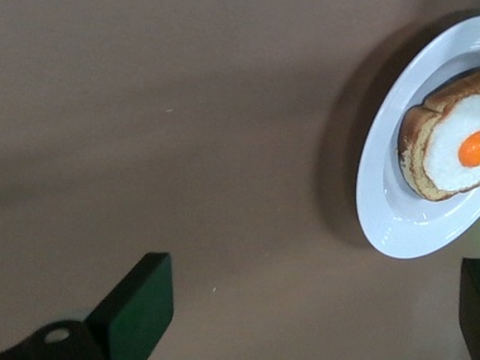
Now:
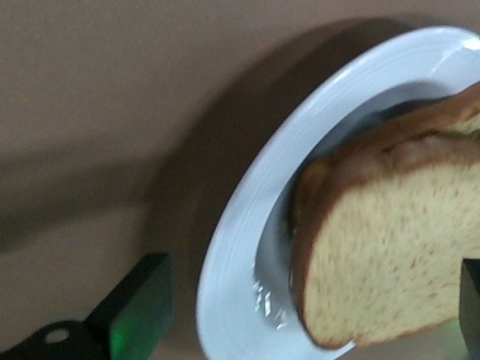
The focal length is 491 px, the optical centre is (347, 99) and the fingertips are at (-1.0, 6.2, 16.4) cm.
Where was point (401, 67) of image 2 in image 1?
[454, 46]
